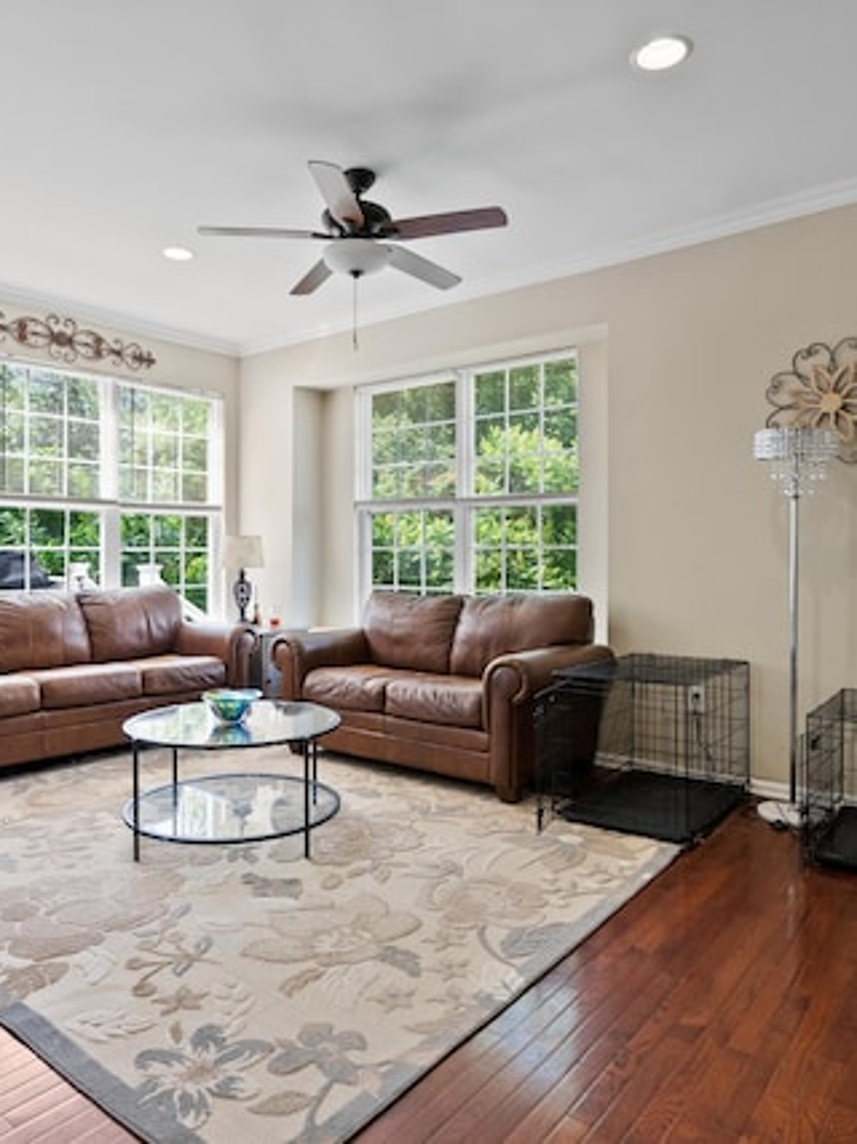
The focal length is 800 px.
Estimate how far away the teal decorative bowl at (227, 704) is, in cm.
327.9
